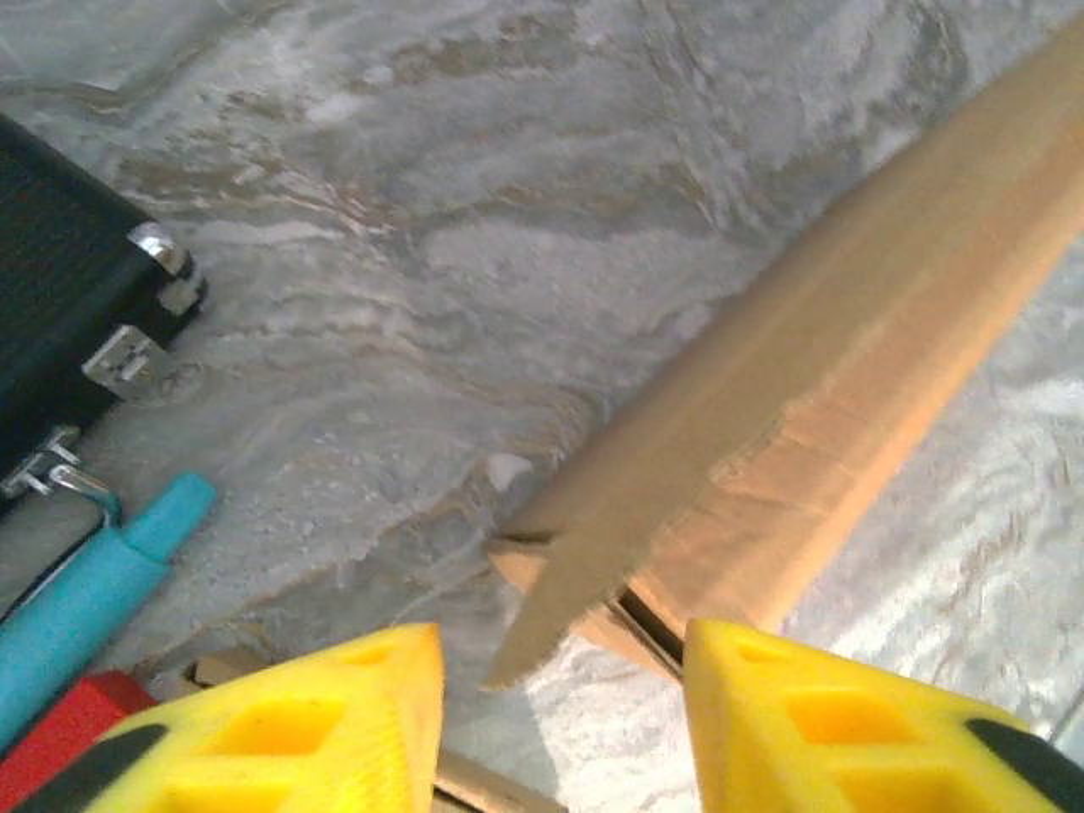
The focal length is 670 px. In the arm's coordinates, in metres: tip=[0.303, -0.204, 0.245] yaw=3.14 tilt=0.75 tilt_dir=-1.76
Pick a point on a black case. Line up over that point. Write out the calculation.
Black case: pixel (104, 288)
Going straight down, the gripper lands at: (523, 642)
Gap right in the picture ≈ -0.152 m
Gap up in the picture ≈ 0.126 m
Picture right, in the arm's axes = (cos(yaw), sin(yaw)) = (cos(3.14), sin(3.14)) = (-1.000, 0.002)
Picture up, in the arm's axes = (-sin(yaw), cos(yaw)) = (-0.002, -1.000)
Move = gap right · picture right + gap up · picture up = -0.152 · (-1.000, 0.002) + 0.126 · (-0.002, -1.000) = (0.152, -0.126) m
Goal = tip + move = (0.303, -0.204) + (0.152, -0.126) = (0.455, -0.330) m
Length of the move = √(0.152² + (-0.126)²) = 0.197 m
Lined up already (within 0.02 m)? 0.197 ≥ 0.02, so no
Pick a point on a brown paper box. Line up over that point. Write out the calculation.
Brown paper box: pixel (757, 495)
Going straight down, the gripper lands at: (523, 642)
Gap right in the picture ≈ 0.064 m
Gap up in the picture ≈ 0.035 m
Picture right, in the arm's axes = (cos(yaw), sin(yaw)) = (cos(3.14), sin(3.14)) = (-1.000, 0.002)
Picture up, in the arm's axes = (-sin(yaw), cos(yaw)) = (-0.002, -1.000)
Move = gap right · picture right + gap up · picture up = 0.064 · (-1.000, 0.002) + 0.035 · (-0.002, -1.000) = (-0.064, -0.035) m
Goal = tip + move = (0.303, -0.204) + (-0.064, -0.035) = (0.239, -0.239) m
Length of the move = √((-0.064)² + (-0.035)²) = 0.073 m
Lined up already (within 0.02 m)? 0.073 ≥ 0.02, so no
